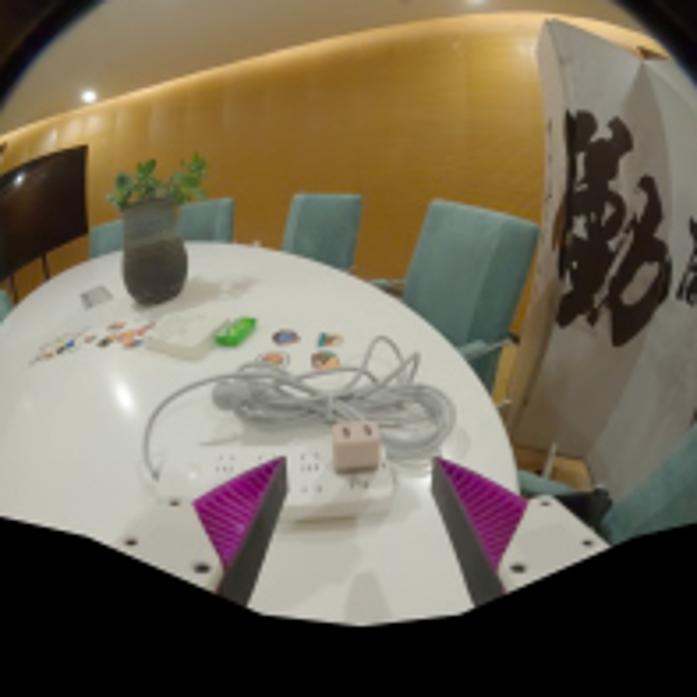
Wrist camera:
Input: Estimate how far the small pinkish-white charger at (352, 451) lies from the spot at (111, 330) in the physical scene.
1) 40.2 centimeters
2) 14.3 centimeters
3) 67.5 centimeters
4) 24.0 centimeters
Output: 3)
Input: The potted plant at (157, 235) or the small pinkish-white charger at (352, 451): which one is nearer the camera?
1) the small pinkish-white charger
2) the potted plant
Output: 1)
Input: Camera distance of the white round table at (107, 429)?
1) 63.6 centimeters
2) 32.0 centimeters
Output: 2)
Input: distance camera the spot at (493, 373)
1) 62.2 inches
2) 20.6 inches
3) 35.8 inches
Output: 3)
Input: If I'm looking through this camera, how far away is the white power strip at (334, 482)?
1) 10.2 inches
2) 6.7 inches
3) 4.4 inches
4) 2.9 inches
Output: 1)
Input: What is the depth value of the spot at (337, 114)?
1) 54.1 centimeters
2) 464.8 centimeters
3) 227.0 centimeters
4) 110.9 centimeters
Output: 3)
